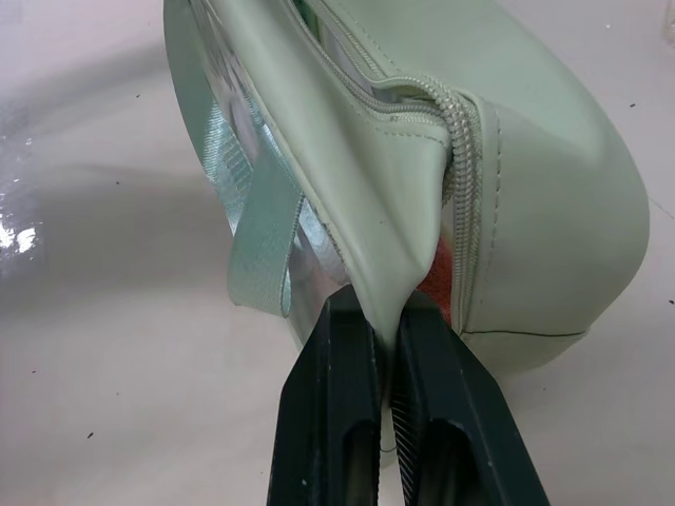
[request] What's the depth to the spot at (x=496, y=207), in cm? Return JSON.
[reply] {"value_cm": 8.3}
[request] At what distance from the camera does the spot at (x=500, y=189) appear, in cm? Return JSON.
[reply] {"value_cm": 8.2}
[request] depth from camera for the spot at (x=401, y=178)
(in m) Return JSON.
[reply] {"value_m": 0.082}
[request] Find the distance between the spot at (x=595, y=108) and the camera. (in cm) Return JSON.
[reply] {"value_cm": 9.8}
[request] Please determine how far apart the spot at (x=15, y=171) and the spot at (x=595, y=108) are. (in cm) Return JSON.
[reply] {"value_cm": 35.4}
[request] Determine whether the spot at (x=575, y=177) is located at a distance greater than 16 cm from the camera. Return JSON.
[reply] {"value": false}
